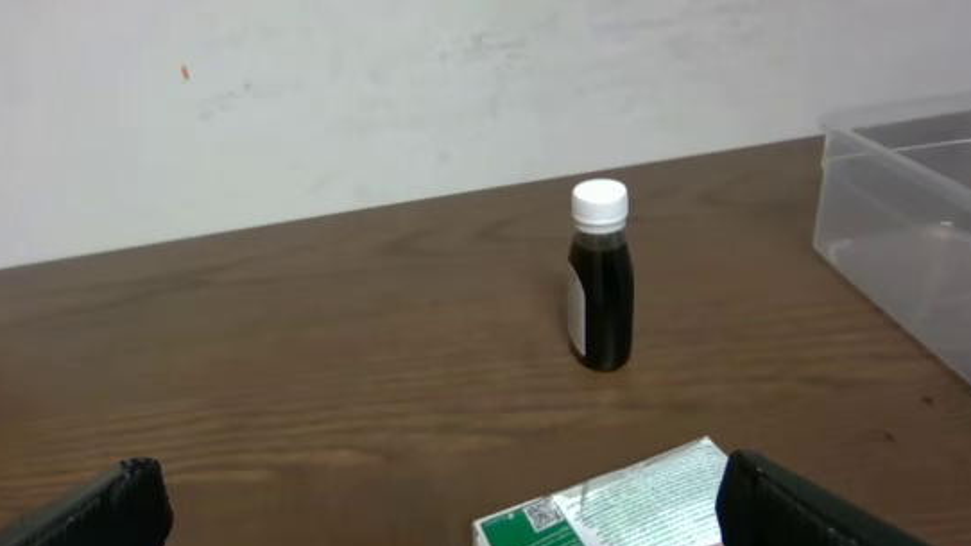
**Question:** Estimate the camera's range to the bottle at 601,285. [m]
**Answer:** 0.329

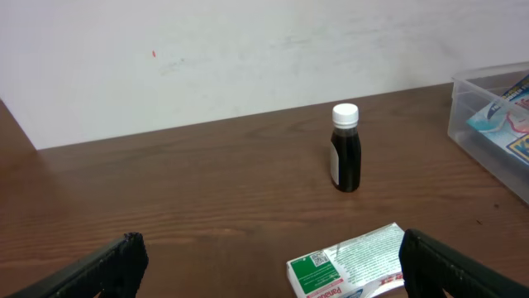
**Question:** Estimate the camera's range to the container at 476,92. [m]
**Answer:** 0.337

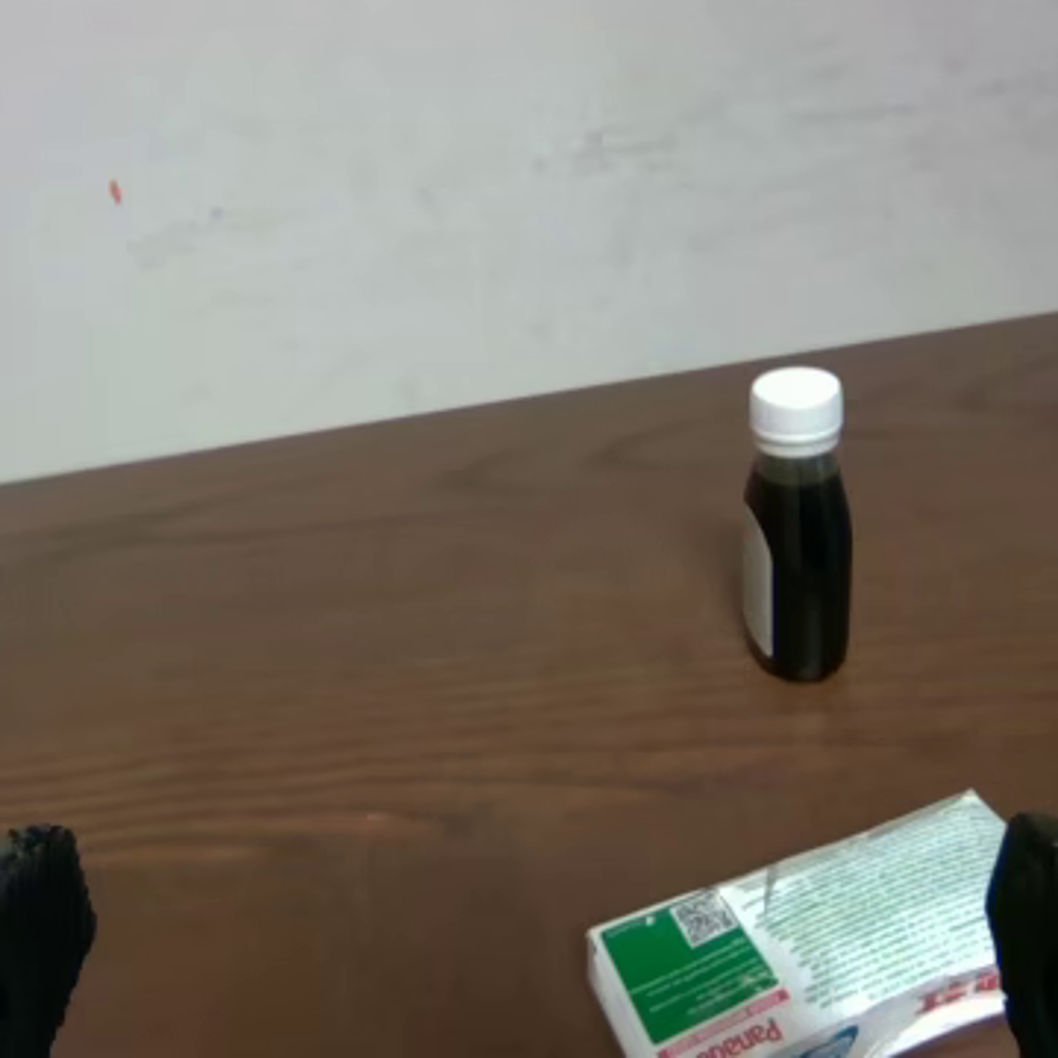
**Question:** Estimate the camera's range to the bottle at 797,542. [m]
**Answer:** 0.329

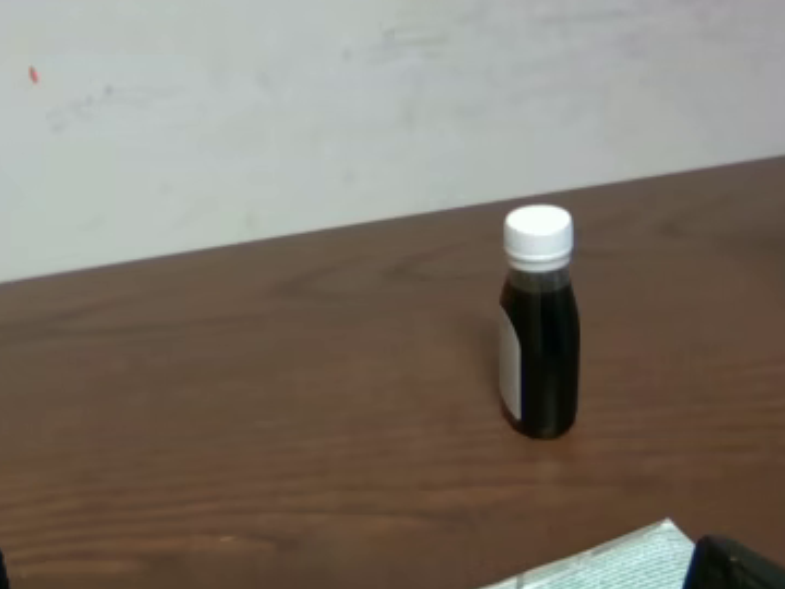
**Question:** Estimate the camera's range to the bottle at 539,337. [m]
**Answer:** 0.330

